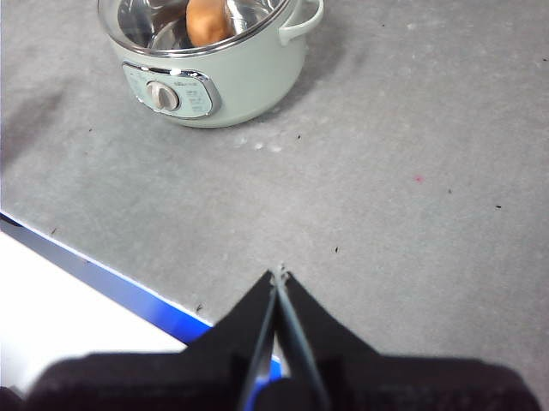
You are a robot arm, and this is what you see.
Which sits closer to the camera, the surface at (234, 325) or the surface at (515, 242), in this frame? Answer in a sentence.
Comparing how far the surface at (234, 325) and the surface at (515, 242) are from the camera, the nearer is the surface at (234, 325).
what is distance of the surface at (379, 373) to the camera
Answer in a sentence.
The surface at (379, 373) has a depth from the camera of 55 mm.
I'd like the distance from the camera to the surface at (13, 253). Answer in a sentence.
The depth at the surface at (13, 253) is 476 mm.
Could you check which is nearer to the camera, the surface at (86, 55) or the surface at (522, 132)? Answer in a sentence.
Out of the surface at (86, 55) and the surface at (522, 132), closest to the camera is the surface at (522, 132).
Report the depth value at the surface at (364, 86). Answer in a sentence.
The image puts the surface at (364, 86) at a depth of 534 mm.
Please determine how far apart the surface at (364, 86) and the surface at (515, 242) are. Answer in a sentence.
Measured point to point, the surface at (364, 86) and the surface at (515, 242) are 273 mm apart.
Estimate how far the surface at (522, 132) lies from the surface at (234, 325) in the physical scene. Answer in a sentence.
The direct distance between the surface at (234, 325) and the surface at (522, 132) works out to 499 mm.
